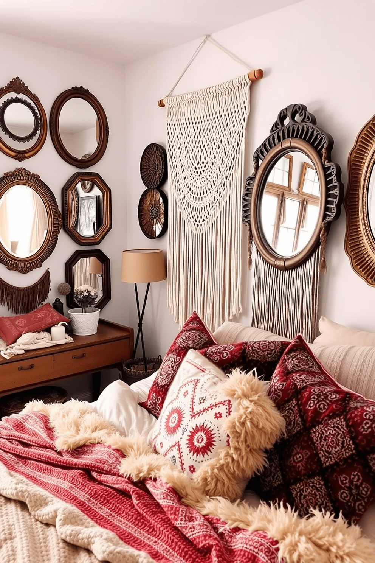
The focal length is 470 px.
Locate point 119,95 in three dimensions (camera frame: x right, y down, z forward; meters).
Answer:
(-0.53, -1.45, 3.63)

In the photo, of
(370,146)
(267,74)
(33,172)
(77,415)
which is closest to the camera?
(77,415)

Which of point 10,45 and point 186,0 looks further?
point 10,45

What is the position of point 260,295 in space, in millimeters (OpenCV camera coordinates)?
(421, 82, 2688)

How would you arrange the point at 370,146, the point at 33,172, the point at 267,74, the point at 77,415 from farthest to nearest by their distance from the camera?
the point at 33,172
the point at 267,74
the point at 370,146
the point at 77,415

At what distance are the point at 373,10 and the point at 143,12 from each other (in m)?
1.24

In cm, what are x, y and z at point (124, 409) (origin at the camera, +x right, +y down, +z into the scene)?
(-25, 52, 189)

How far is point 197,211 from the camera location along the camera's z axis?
10.0 feet

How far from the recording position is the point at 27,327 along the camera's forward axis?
119 inches

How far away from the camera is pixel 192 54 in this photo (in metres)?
3.05

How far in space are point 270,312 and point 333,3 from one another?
5.19ft

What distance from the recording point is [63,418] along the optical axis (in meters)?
1.79

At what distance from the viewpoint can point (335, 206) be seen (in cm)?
225

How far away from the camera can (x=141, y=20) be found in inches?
109

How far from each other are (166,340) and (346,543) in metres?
2.51

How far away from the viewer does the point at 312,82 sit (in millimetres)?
2398

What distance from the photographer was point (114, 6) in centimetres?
258

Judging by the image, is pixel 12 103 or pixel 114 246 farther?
pixel 114 246

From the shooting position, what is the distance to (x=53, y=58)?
322 cm

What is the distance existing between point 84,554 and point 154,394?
2.69 ft

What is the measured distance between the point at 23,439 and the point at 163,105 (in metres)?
2.42

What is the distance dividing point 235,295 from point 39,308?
1376mm
